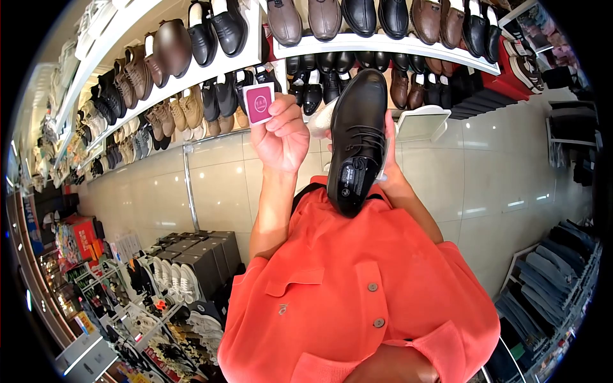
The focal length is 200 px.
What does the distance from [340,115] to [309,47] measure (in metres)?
0.34

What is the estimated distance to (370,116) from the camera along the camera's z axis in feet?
1.04

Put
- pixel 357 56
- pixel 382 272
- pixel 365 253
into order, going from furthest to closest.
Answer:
pixel 357 56, pixel 365 253, pixel 382 272

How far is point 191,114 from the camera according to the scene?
0.89 meters

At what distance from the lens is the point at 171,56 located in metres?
0.46

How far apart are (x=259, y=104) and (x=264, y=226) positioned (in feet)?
0.70

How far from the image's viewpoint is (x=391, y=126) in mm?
320

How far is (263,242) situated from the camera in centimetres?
35.1

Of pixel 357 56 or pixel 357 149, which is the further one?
pixel 357 56

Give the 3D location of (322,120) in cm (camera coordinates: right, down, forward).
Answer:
(2.8, -14.8, 35.9)

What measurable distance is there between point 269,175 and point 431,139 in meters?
1.45

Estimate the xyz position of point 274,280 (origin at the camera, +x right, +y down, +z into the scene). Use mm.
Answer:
(-51, 127, 277)

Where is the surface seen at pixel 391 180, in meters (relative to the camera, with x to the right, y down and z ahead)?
(0.165, -0.031, 0.365)

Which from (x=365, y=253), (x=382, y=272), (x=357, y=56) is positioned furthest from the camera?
(x=357, y=56)

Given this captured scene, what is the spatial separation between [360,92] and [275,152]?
0.648ft

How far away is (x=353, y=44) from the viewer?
0.47 m

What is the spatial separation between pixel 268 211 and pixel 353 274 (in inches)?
6.94

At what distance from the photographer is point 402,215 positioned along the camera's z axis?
329 millimetres

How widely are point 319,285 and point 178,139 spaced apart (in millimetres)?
1627

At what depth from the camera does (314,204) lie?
1.370 feet

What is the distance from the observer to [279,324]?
19.9 centimetres

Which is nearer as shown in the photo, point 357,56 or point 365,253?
point 365,253
